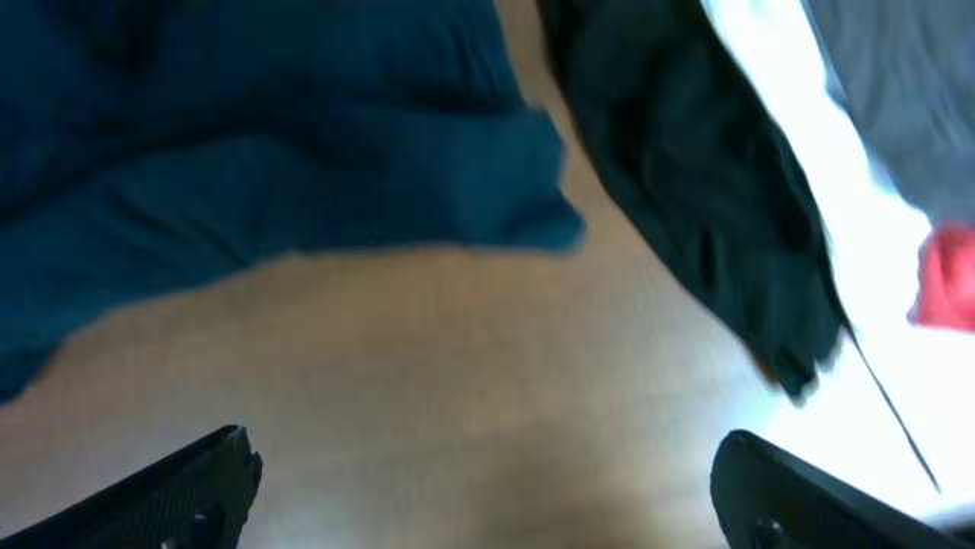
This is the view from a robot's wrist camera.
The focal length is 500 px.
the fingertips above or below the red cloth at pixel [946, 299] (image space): Below.
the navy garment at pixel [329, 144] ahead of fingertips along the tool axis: 0.239 m.
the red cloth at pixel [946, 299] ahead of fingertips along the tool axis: 0.180 m.
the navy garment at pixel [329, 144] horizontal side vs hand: Left.
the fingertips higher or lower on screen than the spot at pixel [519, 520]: Higher.
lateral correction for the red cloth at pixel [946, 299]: Right.
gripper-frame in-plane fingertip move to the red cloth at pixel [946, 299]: Right: 0.265 m, down: 0.060 m.
